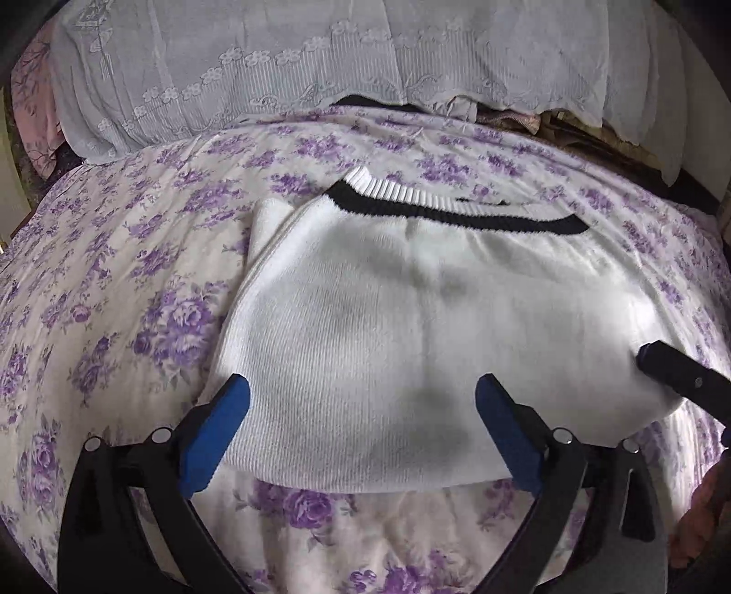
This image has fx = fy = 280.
the spot at column 447, row 432/the spot at column 228, row 168 farther from lens ... spot at column 228, row 168
farther target (the spot at column 129, row 278, the spot at column 575, row 416) ... spot at column 129, row 278
the spot at column 555, row 118 camera range (mm) ... 413
the spot at column 202, row 220 camera range (mm) ... 223
the spot at column 389, row 493 depth (from camera) (mm) ... 98
